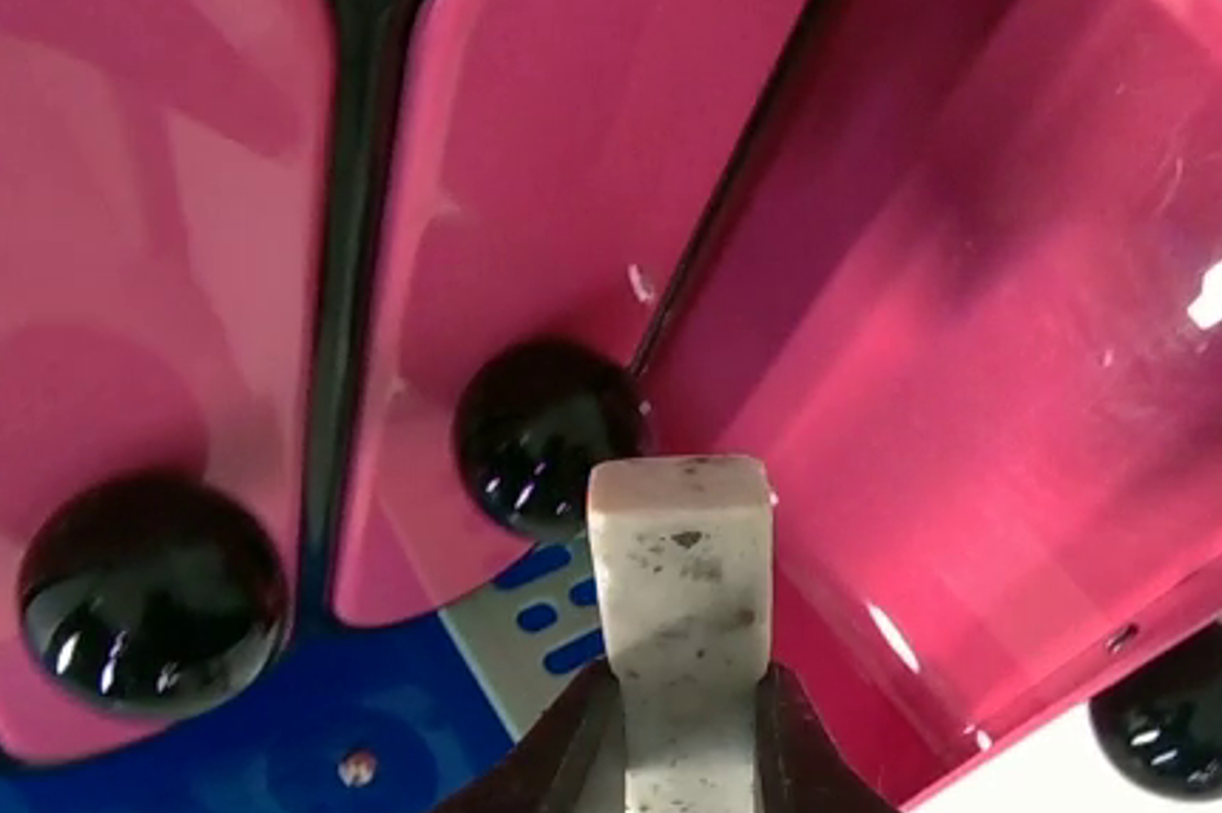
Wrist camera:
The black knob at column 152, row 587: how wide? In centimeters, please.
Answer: Just about 2.9 centimeters.
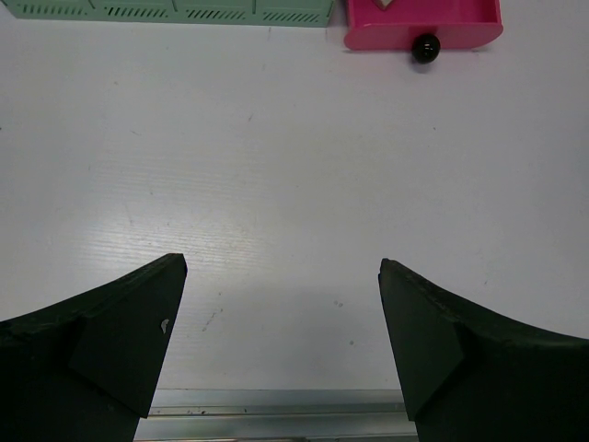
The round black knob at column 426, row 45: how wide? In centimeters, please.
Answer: Just about 2.9 centimeters.
